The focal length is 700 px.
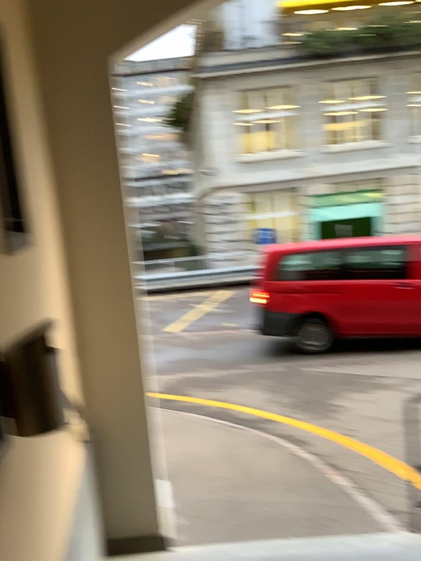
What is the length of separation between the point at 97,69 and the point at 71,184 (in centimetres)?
71

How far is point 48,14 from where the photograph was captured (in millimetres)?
4245

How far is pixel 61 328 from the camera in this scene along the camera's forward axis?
4392 millimetres

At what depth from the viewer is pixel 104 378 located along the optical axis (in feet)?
14.8

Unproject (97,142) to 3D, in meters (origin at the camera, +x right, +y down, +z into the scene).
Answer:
(-0.70, -0.86, 4.36)

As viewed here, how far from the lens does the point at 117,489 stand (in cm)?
459

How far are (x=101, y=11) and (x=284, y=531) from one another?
349cm

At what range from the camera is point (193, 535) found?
184 inches

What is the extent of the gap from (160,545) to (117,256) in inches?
77.9

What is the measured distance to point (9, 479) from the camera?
2.21 m

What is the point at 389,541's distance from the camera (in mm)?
3022

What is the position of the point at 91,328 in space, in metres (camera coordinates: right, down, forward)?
(-0.77, 0.31, 4.50)

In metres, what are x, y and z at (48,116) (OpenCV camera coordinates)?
(-1.00, -1.01, 4.33)

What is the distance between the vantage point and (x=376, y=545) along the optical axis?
2.99 metres

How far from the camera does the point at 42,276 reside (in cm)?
396
